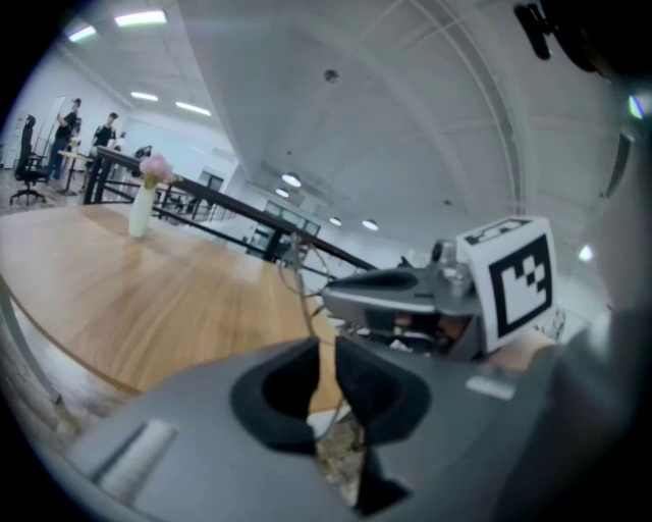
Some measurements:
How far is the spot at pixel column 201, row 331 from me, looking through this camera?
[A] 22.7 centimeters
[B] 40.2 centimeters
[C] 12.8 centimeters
A
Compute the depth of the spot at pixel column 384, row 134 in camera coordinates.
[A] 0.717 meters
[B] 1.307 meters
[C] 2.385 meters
C
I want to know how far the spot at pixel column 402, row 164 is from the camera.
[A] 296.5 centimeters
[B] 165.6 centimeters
A
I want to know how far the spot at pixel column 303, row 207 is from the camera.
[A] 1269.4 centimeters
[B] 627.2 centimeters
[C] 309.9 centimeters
B
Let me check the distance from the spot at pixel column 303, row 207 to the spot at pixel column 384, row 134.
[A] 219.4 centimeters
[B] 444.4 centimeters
B
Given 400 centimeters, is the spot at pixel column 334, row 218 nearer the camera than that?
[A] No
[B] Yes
A
